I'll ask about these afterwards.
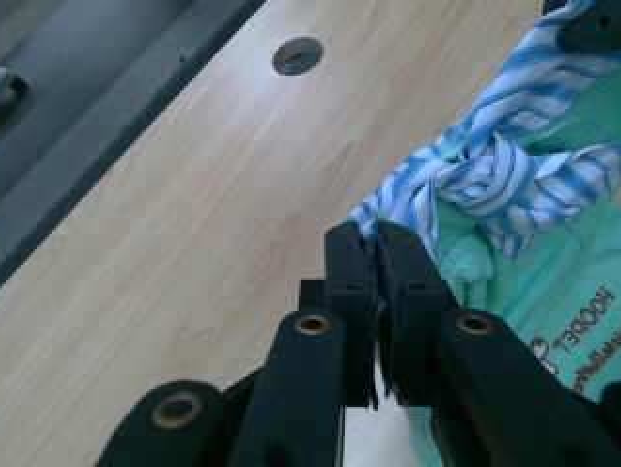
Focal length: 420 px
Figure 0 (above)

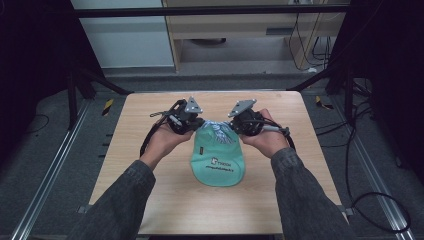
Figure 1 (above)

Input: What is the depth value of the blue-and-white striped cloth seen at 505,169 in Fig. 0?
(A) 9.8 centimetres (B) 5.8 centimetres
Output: A
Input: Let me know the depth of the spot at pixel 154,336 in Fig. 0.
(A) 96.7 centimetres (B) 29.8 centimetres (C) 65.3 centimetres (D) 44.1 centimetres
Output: B
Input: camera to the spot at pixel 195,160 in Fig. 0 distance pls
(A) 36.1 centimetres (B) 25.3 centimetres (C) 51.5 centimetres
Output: A
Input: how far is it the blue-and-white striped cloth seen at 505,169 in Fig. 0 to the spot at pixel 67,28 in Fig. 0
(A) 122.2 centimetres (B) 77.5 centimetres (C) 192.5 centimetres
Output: C
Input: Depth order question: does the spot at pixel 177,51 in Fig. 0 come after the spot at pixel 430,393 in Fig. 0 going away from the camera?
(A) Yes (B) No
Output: A
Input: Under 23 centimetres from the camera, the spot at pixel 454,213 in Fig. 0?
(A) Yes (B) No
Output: A
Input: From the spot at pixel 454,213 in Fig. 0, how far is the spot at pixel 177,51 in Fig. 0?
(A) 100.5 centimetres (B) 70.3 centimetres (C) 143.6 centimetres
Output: C
